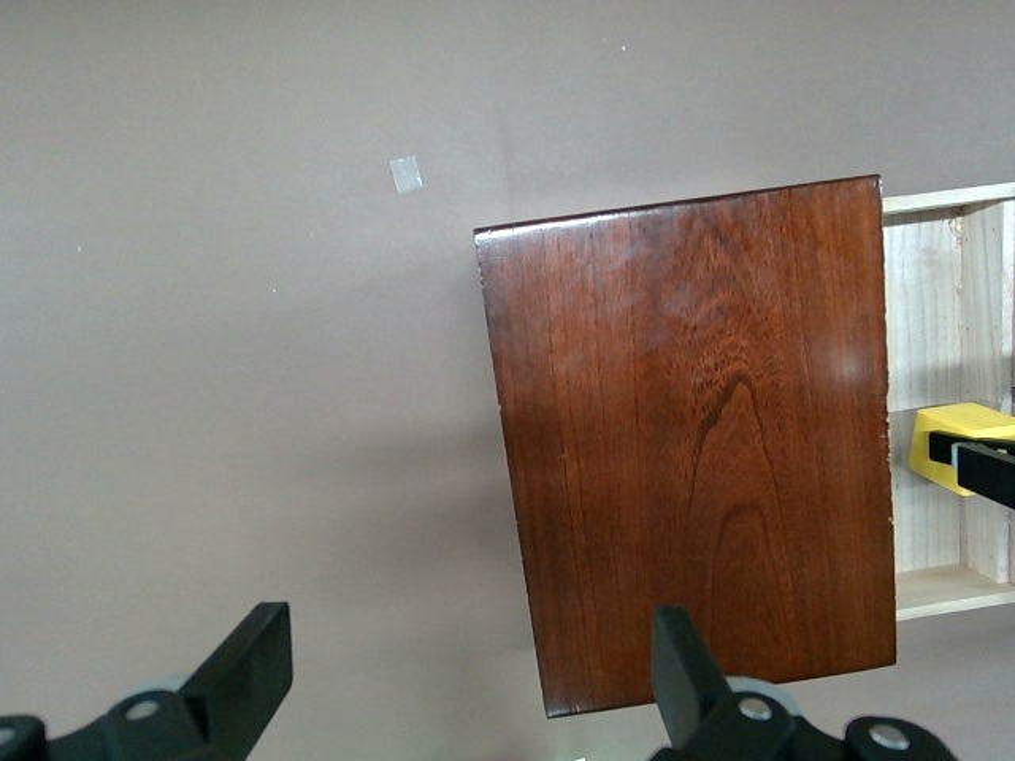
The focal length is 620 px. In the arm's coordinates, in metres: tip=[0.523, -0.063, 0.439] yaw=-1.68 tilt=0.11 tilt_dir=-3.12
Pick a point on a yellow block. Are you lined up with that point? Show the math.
Yellow block: pixel (968, 419)
Going straight down, the gripper lands at: (495, 363)
Error right in the picture ≈ 0.347 m
Error up in the picture ≈ -0.022 m
Picture right, in the arm's axes = (cos(yaw), sin(yaw)) = (cos(-1.68), sin(-1.68)) = (-0.109, -0.994)
Picture up, in the arm's axes = (-sin(yaw), cos(yaw)) = (0.994, -0.109)
Move = error right × picture right + error up × picture up = 0.347 × (-0.109, -0.994) + (-0.022) × (0.994, -0.109) = (-0.060, -0.343) m
New position = tip + move = (0.523, -0.063) + (-0.060, -0.343) = (0.463, -0.406) m
Length of the move = √((-0.060)² + (-0.343)²) = 0.348 m
Lined up (within 0.02 m)? 0.348 ≥ 0.02, so no
